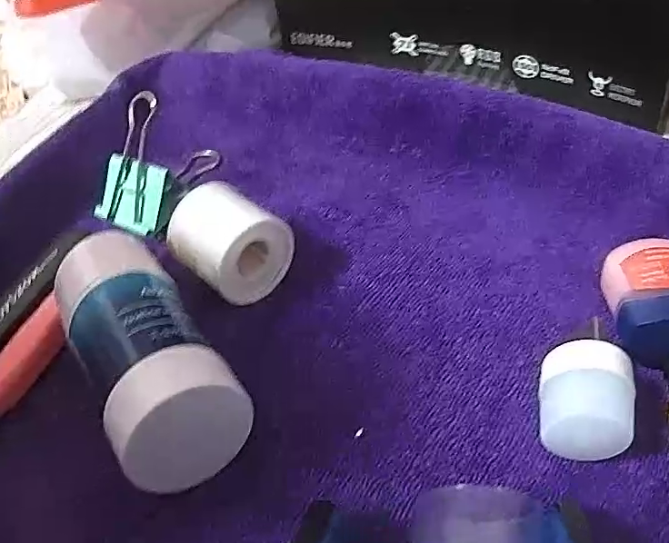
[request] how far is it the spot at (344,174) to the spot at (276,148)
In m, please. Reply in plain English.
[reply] roughly 0.037 meters
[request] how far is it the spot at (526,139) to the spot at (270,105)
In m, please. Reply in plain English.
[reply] roughly 0.110 meters
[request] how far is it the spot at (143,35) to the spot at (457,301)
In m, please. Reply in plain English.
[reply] roughly 0.247 meters
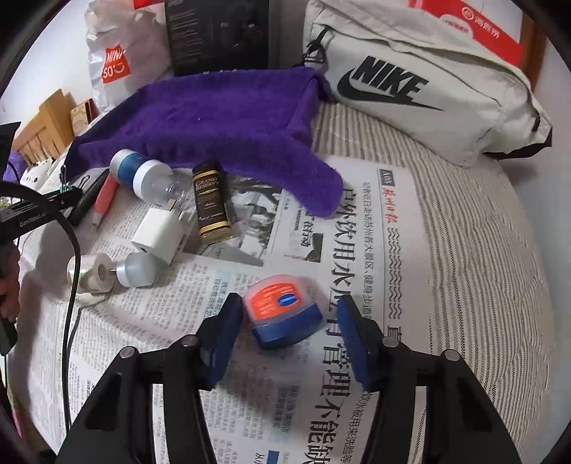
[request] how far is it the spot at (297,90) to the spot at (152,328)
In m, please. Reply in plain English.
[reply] roughly 0.320 meters
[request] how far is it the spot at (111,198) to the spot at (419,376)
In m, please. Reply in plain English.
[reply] roughly 0.269 meters
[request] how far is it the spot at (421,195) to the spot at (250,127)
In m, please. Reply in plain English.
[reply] roughly 0.194 meters
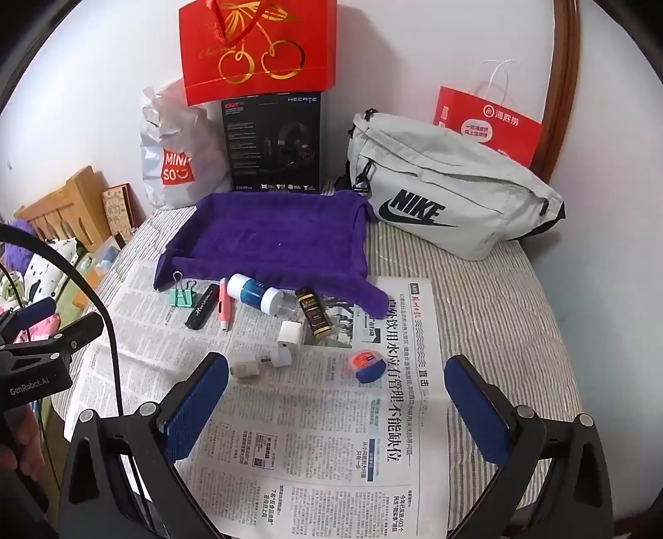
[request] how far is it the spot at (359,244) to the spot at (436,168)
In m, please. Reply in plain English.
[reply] roughly 0.194 meters
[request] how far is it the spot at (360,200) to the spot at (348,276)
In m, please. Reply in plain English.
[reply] roughly 0.186 meters
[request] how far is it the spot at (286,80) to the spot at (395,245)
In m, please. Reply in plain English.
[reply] roughly 0.372 meters
